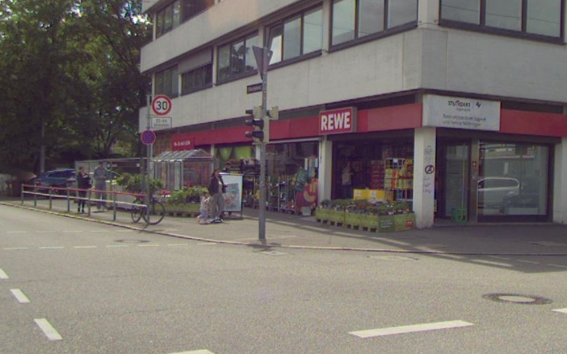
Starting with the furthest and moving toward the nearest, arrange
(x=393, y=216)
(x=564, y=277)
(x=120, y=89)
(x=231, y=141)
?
(x=120, y=89)
(x=231, y=141)
(x=393, y=216)
(x=564, y=277)

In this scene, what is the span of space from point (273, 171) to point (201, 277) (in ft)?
52.1

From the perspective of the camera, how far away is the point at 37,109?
43.4m

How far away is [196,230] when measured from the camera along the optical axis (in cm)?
1677

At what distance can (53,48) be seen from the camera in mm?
42263

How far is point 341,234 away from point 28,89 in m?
31.9

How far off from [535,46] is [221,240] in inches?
433

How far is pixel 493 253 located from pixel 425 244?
5.03 ft

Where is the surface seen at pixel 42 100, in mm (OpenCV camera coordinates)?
(-15676, -4803, 44010)

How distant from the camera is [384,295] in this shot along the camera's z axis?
8308 mm

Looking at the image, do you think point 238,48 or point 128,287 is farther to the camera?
point 238,48

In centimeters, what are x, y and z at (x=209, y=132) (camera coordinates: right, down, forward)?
(-345, -197, 3184)

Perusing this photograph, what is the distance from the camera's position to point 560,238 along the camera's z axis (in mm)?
15931

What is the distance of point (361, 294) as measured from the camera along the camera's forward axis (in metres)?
8.50

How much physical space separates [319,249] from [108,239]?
4.62 metres

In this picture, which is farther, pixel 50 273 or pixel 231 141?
pixel 231 141

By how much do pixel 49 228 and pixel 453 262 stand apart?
9.98 metres

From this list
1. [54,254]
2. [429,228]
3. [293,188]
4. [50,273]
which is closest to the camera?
[50,273]

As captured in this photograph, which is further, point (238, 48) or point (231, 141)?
point (238, 48)

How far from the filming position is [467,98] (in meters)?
18.9

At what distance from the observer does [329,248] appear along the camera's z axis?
1373 centimetres

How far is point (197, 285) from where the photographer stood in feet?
29.3

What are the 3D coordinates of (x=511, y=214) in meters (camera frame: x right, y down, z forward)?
(6.79, 1.08, 20.66)
